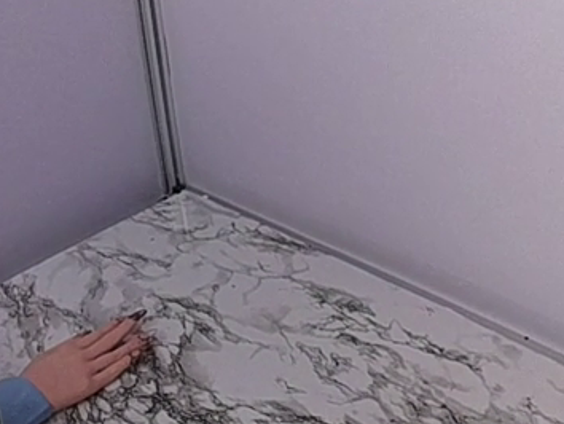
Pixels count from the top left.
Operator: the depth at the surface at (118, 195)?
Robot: 91.6 cm
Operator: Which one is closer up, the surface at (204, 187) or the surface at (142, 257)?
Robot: The surface at (142, 257)
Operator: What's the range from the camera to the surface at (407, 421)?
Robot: 48.8 cm
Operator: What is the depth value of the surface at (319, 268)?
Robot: 71.4 cm
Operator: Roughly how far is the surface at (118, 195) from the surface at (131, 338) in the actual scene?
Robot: 38.0 cm
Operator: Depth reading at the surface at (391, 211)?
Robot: 67.9 cm
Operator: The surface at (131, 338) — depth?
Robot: 59.5 cm
